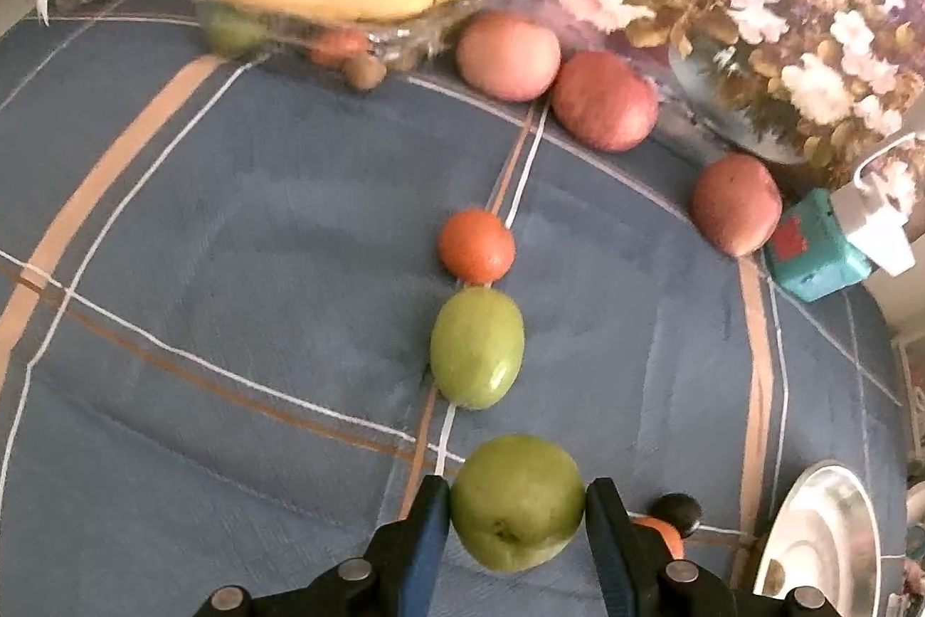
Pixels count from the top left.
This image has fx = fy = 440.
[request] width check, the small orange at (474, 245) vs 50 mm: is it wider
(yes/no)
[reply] no
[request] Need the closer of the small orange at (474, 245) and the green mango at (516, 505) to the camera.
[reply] The green mango is nearer.
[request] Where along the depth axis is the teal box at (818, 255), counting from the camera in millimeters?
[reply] Its depth is about 309 mm.
